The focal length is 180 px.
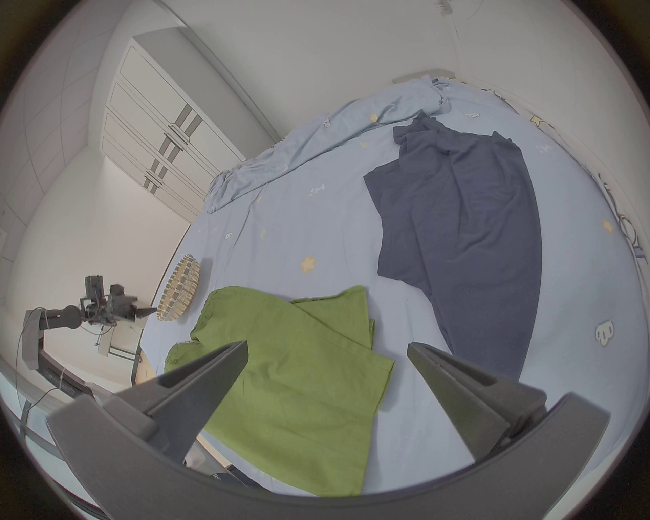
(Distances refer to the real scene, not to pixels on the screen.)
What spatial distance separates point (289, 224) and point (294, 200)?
0.100 metres

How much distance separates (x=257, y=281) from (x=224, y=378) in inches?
13.79

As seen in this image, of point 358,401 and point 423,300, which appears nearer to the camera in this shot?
point 358,401

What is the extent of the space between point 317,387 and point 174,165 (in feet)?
6.780

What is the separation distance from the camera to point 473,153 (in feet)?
0.879

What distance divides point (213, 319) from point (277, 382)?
0.686 ft

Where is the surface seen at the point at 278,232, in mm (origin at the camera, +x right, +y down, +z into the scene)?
(-122, -73, 457)

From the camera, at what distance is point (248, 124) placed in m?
1.219

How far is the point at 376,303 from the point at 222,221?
2.665 ft

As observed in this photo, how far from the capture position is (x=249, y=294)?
1.080ft

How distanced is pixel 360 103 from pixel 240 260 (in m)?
0.740

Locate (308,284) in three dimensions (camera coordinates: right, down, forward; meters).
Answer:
(-0.029, 0.046, 0.321)

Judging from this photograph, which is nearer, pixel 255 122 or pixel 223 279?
pixel 223 279

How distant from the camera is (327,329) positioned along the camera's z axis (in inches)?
9.46

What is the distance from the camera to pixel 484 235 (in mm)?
199

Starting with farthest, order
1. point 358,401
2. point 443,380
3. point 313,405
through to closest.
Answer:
1. point 313,405
2. point 358,401
3. point 443,380

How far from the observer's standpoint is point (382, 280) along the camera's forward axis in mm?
255

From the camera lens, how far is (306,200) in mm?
473

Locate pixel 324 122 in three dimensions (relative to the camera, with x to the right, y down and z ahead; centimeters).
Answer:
(-0.2, -56.8, 61.0)

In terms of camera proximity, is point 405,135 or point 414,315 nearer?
point 414,315

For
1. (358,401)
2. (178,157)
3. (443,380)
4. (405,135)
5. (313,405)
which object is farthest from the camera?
(178,157)

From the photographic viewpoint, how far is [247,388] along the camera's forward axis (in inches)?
10.06

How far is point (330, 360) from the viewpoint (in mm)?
214
